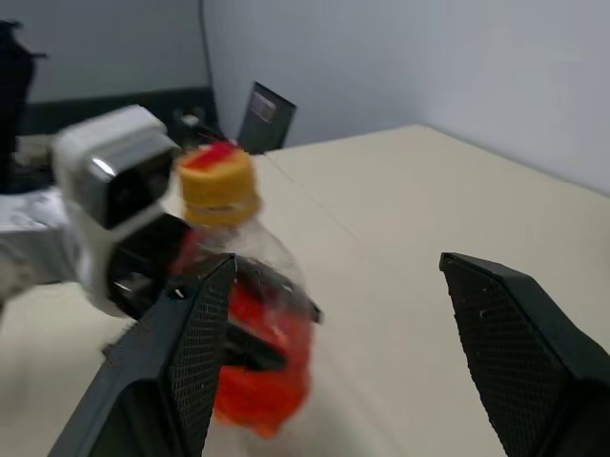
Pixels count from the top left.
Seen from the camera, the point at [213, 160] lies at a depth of 13.4 centimetres.
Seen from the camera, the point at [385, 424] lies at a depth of 26.6 centimetres.
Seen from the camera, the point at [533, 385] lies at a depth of 6.5 centimetres.
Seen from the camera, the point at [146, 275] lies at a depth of 17.6 centimetres.
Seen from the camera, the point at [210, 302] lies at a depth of 8.2 centimetres.
